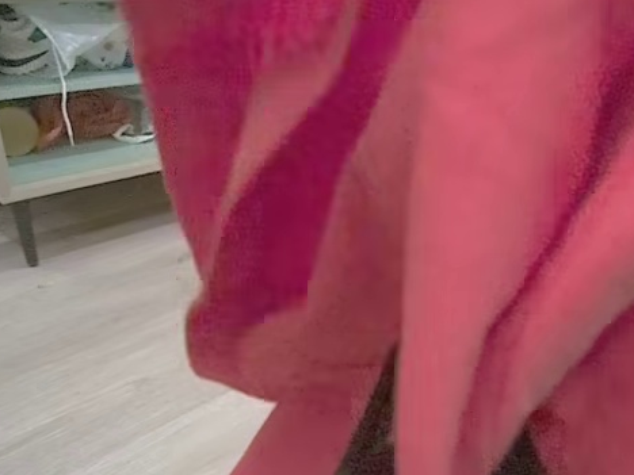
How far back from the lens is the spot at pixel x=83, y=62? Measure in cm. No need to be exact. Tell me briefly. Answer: The distance from the camera to the spot at pixel x=83, y=62 is 150 centimetres.
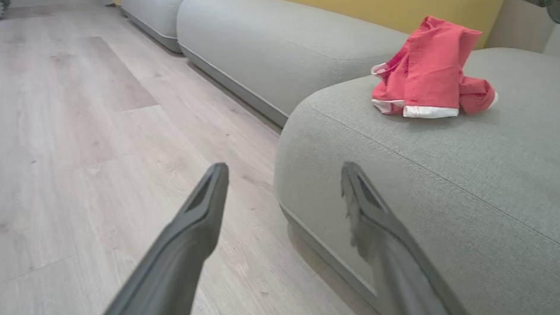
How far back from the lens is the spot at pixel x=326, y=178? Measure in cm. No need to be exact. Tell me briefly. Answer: The distance from the camera to the spot at pixel x=326, y=178 is 48 centimetres.
